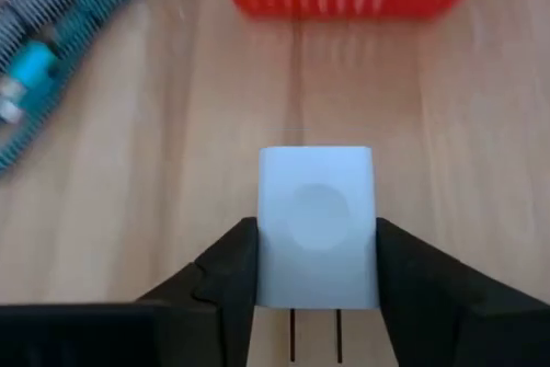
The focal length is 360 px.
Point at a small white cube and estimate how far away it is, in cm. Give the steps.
Pixel: (316, 218)
Edges: (318, 147), (318, 308)
Apparent size = 308 − 147 = 161 px
Physical size ≈ 4.4 cm
Distance from the camera = focal length × physical size ÷ apparent size = 360 × 4.4 ÷ 161 = 9.8 cm
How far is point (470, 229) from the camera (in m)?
0.12
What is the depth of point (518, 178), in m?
0.13
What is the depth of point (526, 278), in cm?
11.7
